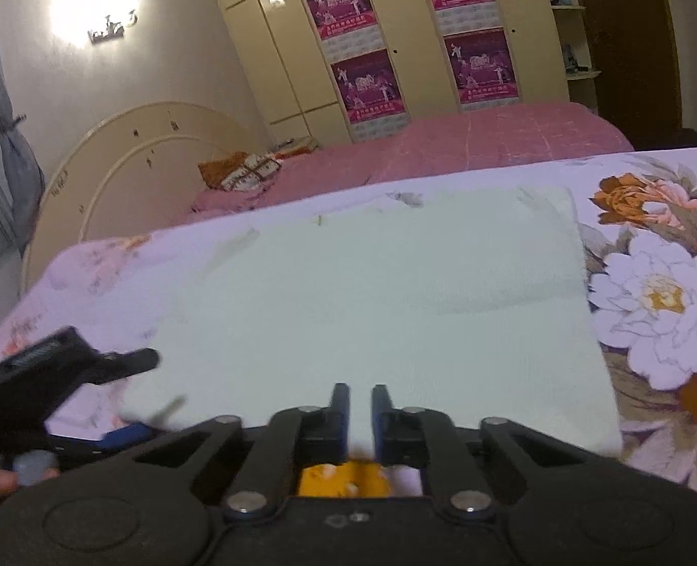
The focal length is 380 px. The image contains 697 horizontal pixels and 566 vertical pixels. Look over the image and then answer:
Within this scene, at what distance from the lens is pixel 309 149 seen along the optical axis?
241.0 centimetres

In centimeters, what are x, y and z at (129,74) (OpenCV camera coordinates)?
(-108.5, -104.2, 144.6)

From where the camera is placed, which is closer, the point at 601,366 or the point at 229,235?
the point at 601,366

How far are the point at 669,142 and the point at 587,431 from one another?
3.38m

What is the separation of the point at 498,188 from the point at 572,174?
0.09m

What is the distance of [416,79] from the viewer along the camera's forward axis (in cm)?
214.0

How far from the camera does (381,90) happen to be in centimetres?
223.8

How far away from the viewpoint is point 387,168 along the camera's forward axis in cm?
134.8

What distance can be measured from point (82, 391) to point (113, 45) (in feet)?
6.06

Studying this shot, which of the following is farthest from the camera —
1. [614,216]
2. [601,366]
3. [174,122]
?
[174,122]

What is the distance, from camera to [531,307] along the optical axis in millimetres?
227

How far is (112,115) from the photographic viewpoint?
1376 millimetres

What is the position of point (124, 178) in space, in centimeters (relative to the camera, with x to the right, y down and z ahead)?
(-96.0, -46.0, 139.2)

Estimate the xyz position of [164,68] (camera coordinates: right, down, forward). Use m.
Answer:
(-1.008, -1.178, 1.660)

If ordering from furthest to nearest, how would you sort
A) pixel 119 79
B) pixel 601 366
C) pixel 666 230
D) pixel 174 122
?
pixel 174 122
pixel 119 79
pixel 666 230
pixel 601 366

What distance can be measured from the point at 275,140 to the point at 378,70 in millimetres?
895

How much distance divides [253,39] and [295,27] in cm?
31.9

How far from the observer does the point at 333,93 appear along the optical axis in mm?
2322

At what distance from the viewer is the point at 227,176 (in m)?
1.83

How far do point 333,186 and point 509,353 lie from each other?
1354 millimetres

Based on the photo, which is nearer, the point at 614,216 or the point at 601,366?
the point at 601,366

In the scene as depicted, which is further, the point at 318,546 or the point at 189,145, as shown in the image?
the point at 189,145

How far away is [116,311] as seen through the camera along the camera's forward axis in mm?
456
